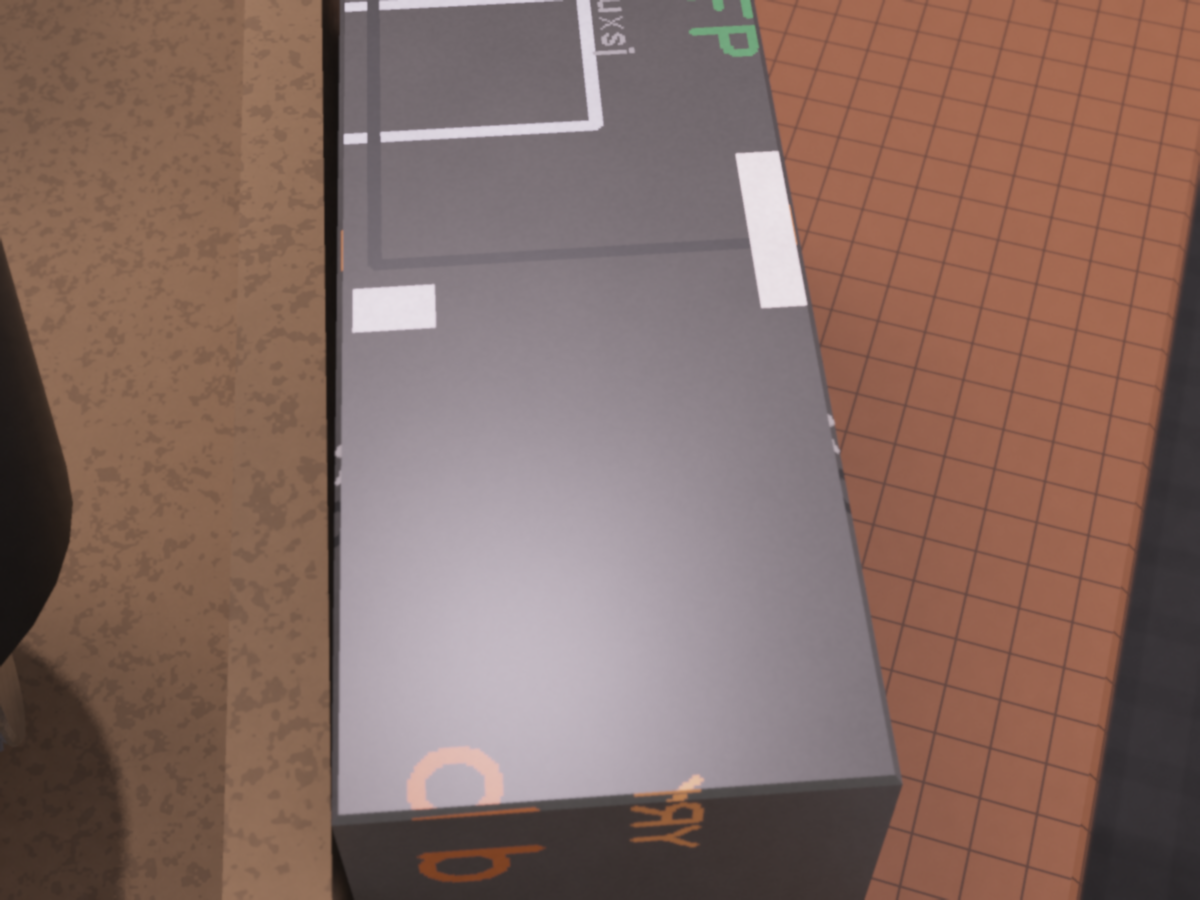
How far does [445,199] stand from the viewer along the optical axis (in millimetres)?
230

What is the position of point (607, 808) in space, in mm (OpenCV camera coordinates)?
(1, 37, 183)

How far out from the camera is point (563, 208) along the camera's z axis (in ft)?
0.752

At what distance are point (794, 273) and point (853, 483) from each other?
10.1 centimetres

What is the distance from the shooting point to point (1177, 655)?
1245 mm

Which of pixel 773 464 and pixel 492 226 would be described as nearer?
pixel 773 464

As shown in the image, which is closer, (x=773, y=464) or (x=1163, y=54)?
(x=773, y=464)

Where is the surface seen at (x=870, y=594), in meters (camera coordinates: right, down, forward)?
(0.046, 0.025, 0.304)

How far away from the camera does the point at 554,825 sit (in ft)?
0.608

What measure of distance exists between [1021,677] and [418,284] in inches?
5.20

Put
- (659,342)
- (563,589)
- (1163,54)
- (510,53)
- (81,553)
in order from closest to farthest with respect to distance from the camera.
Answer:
(563,589)
(659,342)
(510,53)
(81,553)
(1163,54)

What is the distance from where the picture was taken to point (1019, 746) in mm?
288

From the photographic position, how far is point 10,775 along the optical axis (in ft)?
0.916

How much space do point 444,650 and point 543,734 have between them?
0.049 feet

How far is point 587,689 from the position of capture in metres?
0.189

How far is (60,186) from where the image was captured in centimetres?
35.2

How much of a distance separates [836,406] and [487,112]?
11.2cm

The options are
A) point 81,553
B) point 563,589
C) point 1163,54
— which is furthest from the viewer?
point 1163,54

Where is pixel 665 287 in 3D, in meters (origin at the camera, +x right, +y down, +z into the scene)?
(0.008, -0.020, 0.221)

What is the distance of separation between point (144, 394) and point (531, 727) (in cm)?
16.0

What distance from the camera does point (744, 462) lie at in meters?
0.206

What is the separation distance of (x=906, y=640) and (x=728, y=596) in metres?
0.111
